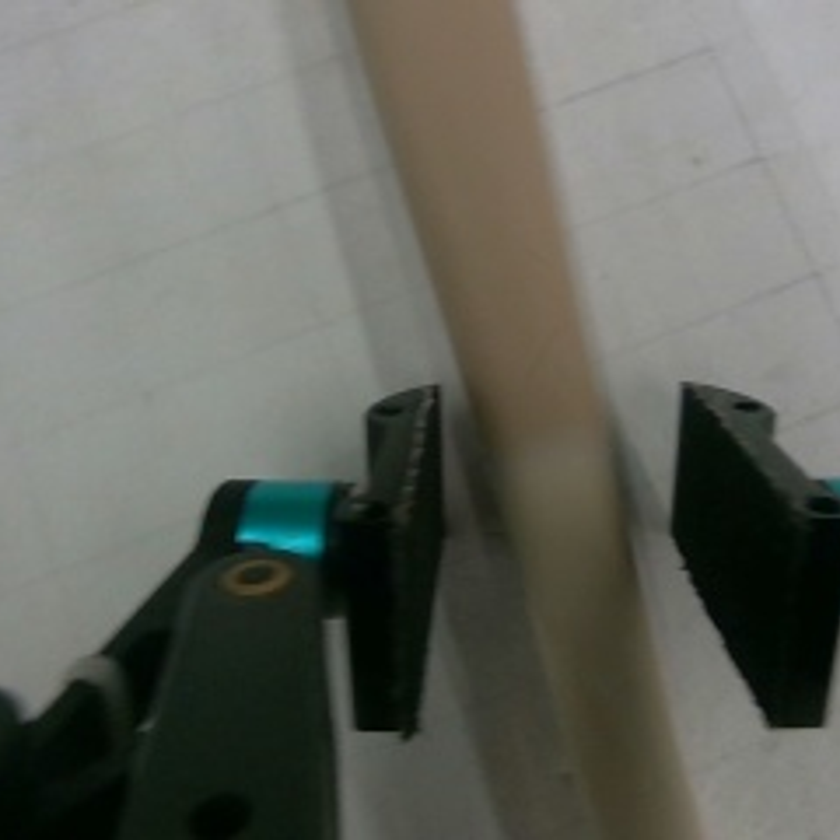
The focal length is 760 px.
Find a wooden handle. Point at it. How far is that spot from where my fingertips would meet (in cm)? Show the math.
Where the fingertips would meet: at (542, 463), depth ~ 11.2 cm
Wooden handle: at (512, 351), depth ~ 9.1 cm
Ahead = object depth - fingertip depth = 9.1 - 11.2 = -2.1 cm
Right of the fingertips ~ -0.5 cm
Down from the fingertips ~ -1.4 cm
Straight-line distance = sqrt(ahead**2 + right**2 + down**2) = sqrt((-2.1)**2 + (-0.5)**2 + (-1.4)**2) = 2.6 cm
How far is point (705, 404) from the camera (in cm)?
8.6
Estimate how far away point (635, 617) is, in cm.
9.2
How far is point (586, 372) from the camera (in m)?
0.093
